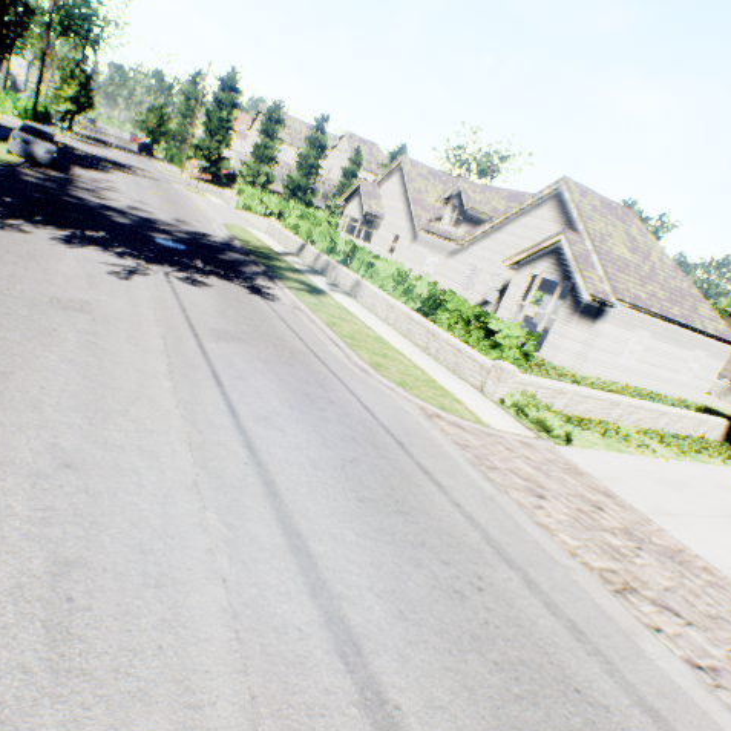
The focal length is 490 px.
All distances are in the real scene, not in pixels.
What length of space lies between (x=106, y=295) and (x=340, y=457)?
5953 mm

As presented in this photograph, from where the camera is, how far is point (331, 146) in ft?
251

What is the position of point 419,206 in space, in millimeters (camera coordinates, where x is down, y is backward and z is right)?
(-10981, -33405, 3569)

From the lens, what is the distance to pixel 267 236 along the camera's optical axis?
26732 millimetres

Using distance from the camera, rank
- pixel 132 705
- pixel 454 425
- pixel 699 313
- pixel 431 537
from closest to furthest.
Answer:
pixel 132 705
pixel 431 537
pixel 454 425
pixel 699 313

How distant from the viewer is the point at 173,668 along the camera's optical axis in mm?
3304

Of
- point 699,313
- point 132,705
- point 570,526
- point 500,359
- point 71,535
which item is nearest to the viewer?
point 132,705

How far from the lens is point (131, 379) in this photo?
6.59 meters

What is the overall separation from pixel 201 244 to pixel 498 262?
1587 centimetres

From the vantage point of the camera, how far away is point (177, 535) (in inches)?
172

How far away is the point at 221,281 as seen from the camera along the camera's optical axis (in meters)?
13.8

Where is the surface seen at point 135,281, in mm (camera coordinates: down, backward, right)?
(-1940, -10719, -5260)

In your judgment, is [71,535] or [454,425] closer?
[71,535]

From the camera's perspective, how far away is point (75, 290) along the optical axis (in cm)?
886

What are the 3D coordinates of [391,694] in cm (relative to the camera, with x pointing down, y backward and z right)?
(245, -382, 18)

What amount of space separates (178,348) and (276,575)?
195 inches

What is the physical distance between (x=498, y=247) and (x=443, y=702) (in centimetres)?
2537

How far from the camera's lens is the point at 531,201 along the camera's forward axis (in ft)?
81.6

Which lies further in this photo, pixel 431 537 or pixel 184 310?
pixel 184 310

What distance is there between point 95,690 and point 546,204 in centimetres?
2601

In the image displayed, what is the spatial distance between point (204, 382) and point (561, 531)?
18.5ft

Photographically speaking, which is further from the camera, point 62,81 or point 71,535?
point 62,81

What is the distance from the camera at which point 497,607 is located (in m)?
5.24
